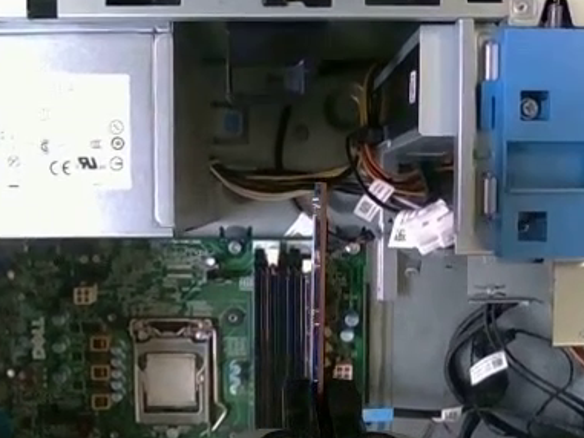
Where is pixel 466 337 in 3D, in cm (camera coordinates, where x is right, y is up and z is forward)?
(11.0, -7.5, 38.2)

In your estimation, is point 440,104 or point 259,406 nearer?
point 440,104

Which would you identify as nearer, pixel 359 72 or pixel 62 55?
pixel 62 55

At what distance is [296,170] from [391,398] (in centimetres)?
16.0

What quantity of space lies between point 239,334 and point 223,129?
0.419 ft

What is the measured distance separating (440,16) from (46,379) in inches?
12.17

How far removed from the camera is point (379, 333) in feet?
1.276

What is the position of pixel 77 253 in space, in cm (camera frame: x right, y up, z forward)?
(-13.2, -2.1, 36.8)

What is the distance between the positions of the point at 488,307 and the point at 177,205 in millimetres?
224

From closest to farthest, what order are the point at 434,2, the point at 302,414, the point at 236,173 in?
the point at 302,414
the point at 434,2
the point at 236,173

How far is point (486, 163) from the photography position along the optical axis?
0.227 meters

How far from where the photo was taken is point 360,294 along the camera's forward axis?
374mm

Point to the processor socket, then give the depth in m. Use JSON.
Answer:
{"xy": [172, 377], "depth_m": 0.368}

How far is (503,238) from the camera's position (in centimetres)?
21.9

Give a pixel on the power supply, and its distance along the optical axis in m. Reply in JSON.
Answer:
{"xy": [13, 132], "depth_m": 0.224}

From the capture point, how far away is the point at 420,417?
1.213 feet

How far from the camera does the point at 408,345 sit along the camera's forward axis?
392 mm

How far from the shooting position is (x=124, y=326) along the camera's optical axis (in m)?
0.370

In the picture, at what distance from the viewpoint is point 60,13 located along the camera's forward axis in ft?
0.701

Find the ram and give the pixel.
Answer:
(318, 279)
